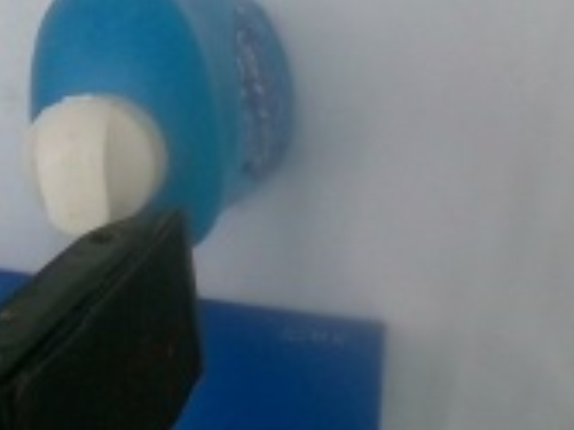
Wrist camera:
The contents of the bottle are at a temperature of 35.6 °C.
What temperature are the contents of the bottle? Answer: The contents of the bottle are at 35.6 °C.
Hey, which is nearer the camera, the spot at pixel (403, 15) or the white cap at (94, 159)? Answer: It's the white cap at (94, 159).
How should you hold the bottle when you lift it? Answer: Gently but securely around its body
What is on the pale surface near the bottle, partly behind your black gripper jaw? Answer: A flat, dark blue object
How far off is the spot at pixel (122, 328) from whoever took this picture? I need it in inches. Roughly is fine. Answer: Depth: 3 inches.
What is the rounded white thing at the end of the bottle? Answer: A cap
